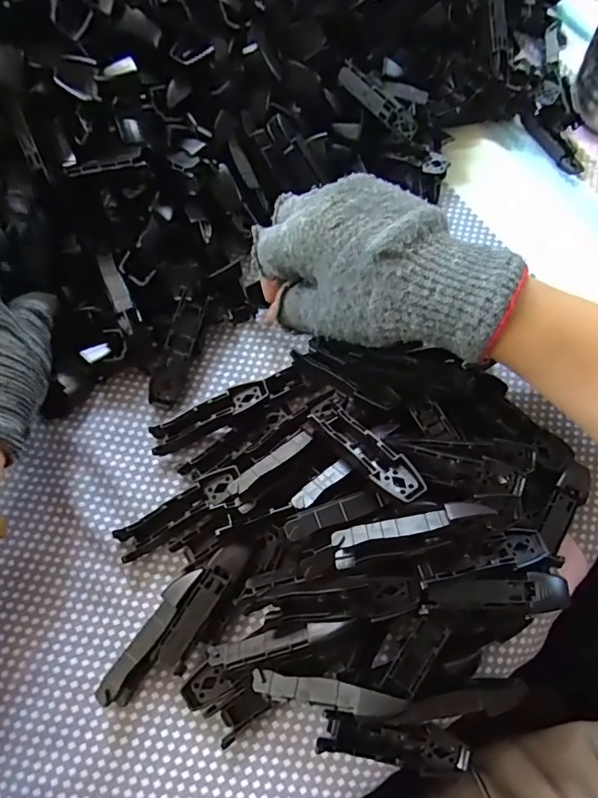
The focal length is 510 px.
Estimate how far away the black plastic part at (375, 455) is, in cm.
23.8
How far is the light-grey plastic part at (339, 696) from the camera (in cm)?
21.6
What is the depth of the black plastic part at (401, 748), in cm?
23.4
